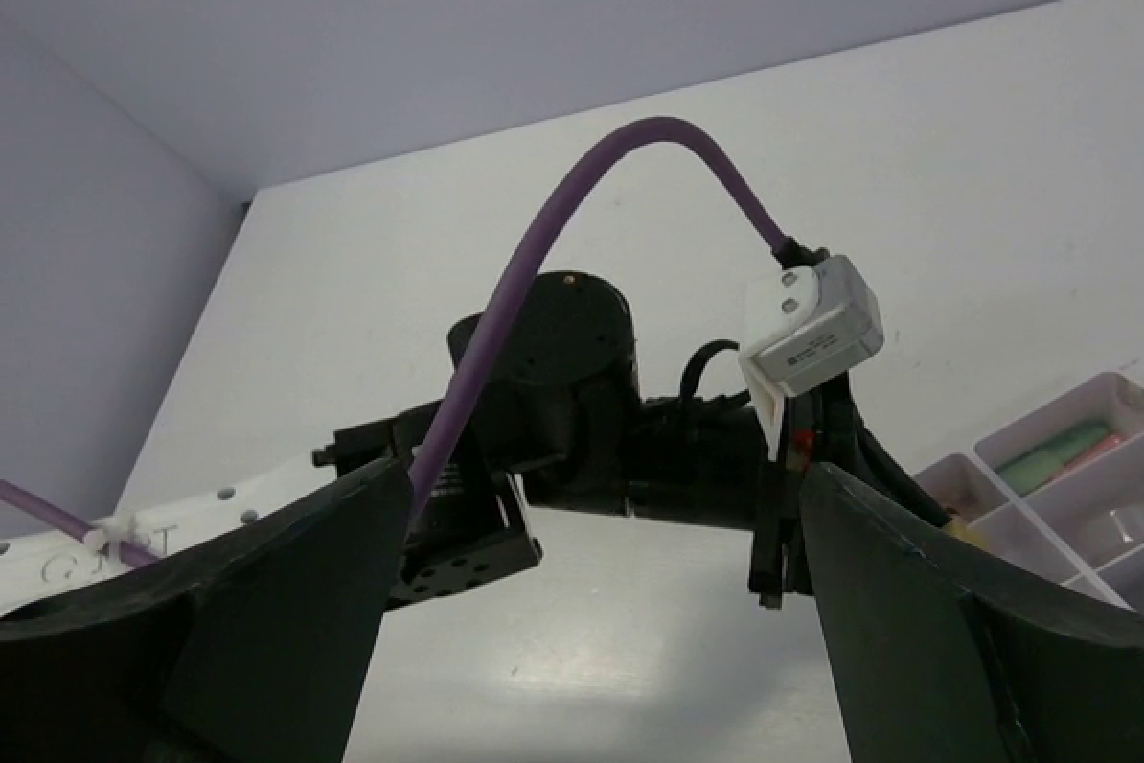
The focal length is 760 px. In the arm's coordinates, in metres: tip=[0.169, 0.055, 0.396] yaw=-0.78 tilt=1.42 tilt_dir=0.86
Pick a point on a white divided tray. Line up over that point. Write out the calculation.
White divided tray: pixel (1118, 526)
Going straight down, the gripper lands at: (878, 710)
Gap right in the picture ≈ 0.147 m
Gap up in the picture ≈ 0.081 m
Picture right, in the arm's axes = (cos(yaw), sin(yaw)) = (cos(-0.78), sin(-0.78)) = (0.711, -0.703)
Picture up, in the arm's axes = (-sin(yaw), cos(yaw)) = (0.703, 0.711)
Move = gap right · picture right + gap up · picture up = 0.147 · (0.711, -0.703) + 0.081 · (0.703, 0.711) = (0.161, -0.046) m
Goal = tip + move = (0.169, 0.055) + (0.161, -0.046) = (0.330, 0.009) m
Length of the move = √(0.161² + (-0.046)²) = 0.167 m
Lined up before the move (within 0.02 m)? 0.167 ≥ 0.02, so no
